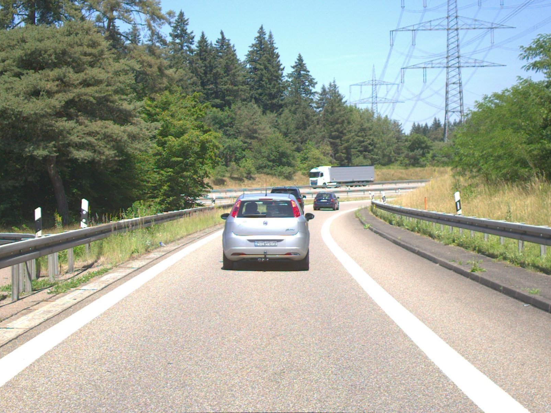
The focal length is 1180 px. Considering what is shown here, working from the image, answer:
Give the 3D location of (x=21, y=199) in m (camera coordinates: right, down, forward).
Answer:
(-10.54, -0.29, 48.92)

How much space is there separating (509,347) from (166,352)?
3350mm

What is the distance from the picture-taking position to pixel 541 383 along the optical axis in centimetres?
943

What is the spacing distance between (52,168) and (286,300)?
35.2 m

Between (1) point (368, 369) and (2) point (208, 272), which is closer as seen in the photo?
(1) point (368, 369)

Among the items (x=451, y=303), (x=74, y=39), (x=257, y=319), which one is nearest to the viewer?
(x=257, y=319)

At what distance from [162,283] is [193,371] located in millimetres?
9157

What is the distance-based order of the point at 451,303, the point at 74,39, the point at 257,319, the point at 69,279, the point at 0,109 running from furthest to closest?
the point at 74,39 > the point at 0,109 > the point at 69,279 > the point at 451,303 > the point at 257,319

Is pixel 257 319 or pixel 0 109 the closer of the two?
pixel 257 319

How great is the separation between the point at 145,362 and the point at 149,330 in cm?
239

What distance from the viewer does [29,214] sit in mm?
49974

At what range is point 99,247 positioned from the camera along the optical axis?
25.1m

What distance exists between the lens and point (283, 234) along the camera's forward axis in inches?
832

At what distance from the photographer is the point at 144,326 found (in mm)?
13034

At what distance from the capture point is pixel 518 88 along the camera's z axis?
56225mm

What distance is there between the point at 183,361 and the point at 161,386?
1.34 m

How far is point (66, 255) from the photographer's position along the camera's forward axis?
23082 mm

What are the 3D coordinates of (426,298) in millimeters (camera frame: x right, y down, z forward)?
(2157, 1307, 16843)

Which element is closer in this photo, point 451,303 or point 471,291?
point 451,303

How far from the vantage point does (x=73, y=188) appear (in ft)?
164

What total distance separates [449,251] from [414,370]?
17624 millimetres

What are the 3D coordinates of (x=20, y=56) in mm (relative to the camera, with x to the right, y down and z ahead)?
(-10805, -6315, 49956)

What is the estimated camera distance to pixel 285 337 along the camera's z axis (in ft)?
40.1
